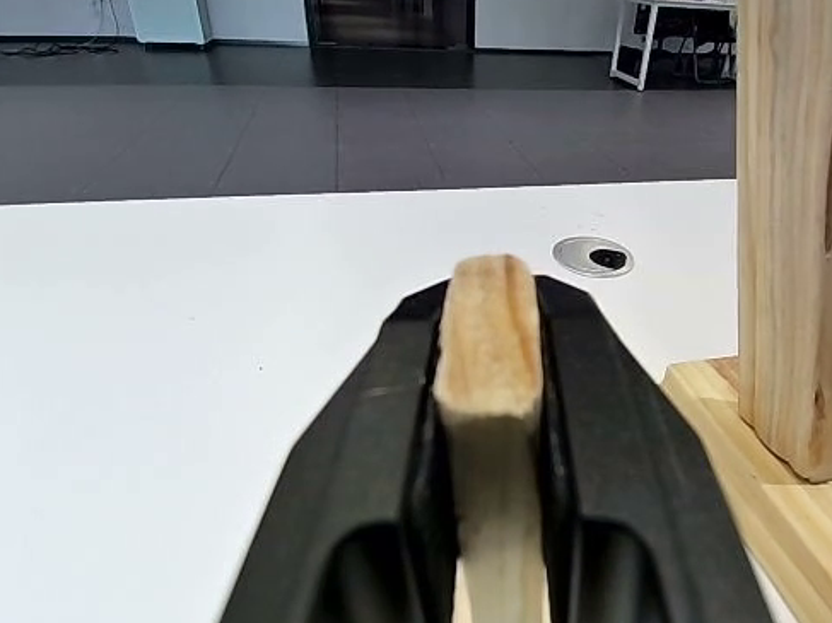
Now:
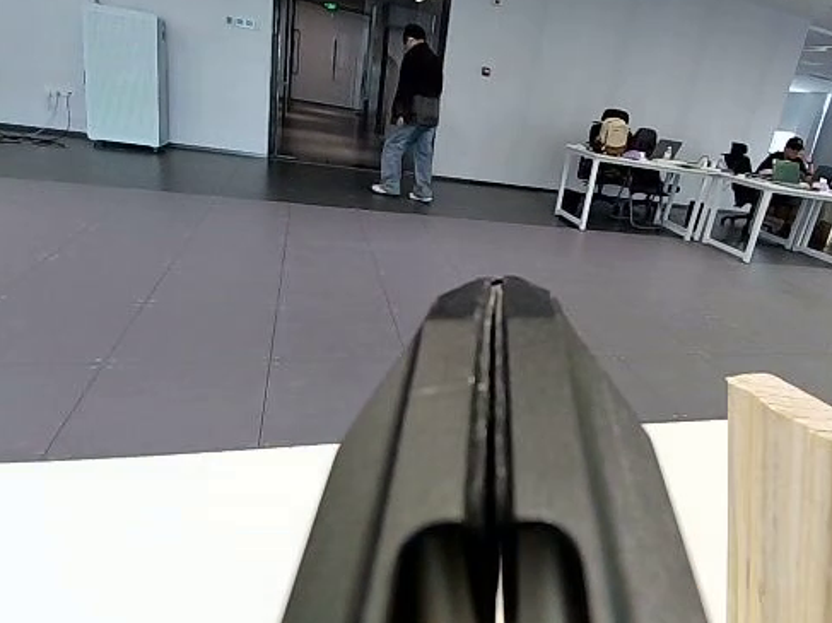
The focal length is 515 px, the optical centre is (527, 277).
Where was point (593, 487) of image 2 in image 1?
on the gripper
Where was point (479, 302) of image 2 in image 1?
on the gripper
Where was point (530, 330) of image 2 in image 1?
on the gripper
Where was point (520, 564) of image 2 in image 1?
on the gripper
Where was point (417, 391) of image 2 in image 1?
on the gripper
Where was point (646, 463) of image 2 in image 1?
on the gripper
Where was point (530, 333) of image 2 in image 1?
on the gripper
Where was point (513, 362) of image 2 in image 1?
on the gripper
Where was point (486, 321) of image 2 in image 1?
on the gripper
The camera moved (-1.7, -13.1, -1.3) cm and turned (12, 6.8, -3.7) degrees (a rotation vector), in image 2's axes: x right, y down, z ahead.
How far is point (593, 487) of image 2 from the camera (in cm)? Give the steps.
Same point in image 1: it moves with the camera, so can't triangulate
Depth by eye ≈ 6.2 cm
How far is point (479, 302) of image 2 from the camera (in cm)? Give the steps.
Same point in image 1: it moves with the camera, so can't triangulate
Depth by eye ≈ 8.6 cm
